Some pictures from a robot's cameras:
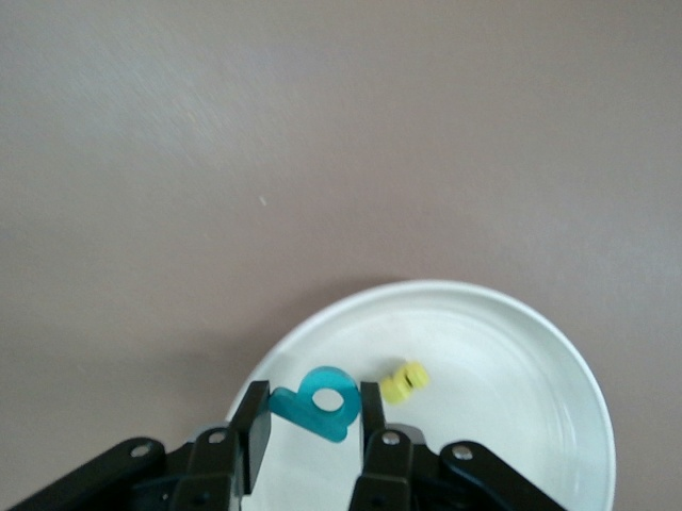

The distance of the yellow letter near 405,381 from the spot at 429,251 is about sixty-eight millimetres.
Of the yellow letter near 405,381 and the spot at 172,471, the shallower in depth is the spot at 172,471.
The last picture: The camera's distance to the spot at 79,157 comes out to one hundred ninety-two millimetres.
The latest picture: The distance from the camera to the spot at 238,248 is two hundred four millimetres.
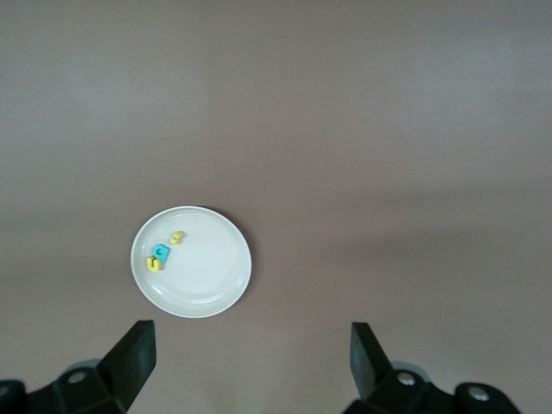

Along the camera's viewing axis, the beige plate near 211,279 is five hundred eighty-five millimetres out.
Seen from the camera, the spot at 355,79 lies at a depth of five hundred sixteen millimetres.
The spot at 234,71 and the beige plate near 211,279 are three hundred forty-seven millimetres apart.
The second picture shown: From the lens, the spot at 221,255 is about five hundred seventy-five millimetres away.
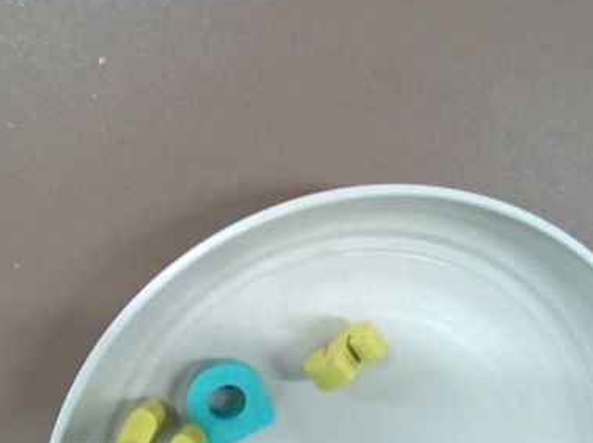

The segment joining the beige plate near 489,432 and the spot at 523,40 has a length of one hundred thirty millimetres.
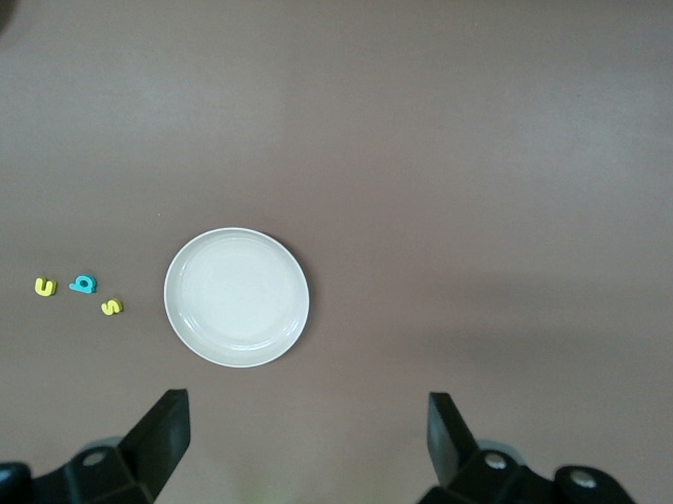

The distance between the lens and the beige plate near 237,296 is five hundred seventy-six millimetres.
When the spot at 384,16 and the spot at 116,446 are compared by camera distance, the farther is the spot at 384,16.
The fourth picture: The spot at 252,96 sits five hundred twenty-five millimetres from the camera.
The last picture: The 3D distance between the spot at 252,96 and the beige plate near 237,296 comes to two hundred seventy-two millimetres.
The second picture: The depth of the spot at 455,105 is five hundred twenty-eight millimetres.
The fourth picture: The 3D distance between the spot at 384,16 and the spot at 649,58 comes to three hundred thirty-nine millimetres.
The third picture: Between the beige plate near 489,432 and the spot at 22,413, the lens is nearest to the spot at 22,413.
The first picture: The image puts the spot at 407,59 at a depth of two hundred twelve millimetres.
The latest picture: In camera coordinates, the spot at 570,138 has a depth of five hundred twenty-nine millimetres.
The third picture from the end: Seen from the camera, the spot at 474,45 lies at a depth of five hundred eight millimetres.
